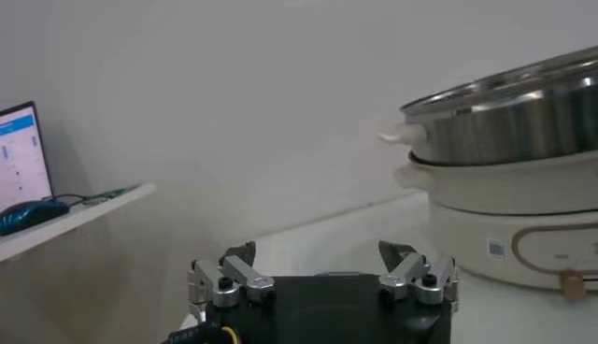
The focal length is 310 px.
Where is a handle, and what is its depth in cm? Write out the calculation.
Position in the image: (407, 134)
Edges: (378, 134), (426, 134)
Size in the image = 426 - 378 = 48 px
Actual size ≈ 6.0 cm
Depth = focal length · actual size / size in the image = 310 · 6.0 / 48 = 38.8 cm
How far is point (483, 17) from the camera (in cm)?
63.9
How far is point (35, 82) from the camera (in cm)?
71.6
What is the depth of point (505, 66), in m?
0.66
